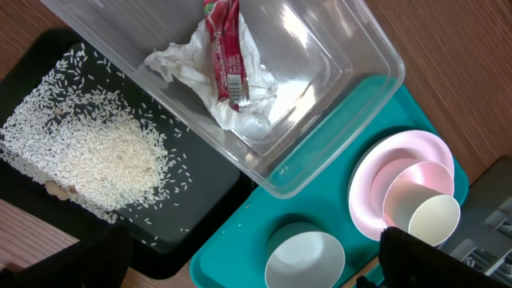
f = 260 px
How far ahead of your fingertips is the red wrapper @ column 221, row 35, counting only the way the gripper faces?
21.6 cm
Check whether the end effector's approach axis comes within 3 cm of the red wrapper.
nope
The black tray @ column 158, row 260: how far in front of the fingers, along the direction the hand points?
18.0 cm
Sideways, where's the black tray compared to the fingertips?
left: 13.6 cm
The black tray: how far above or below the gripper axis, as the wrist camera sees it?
down: 23.0 cm
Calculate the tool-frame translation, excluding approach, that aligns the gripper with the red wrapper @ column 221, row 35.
left: 3.7 cm; up: 5.6 cm
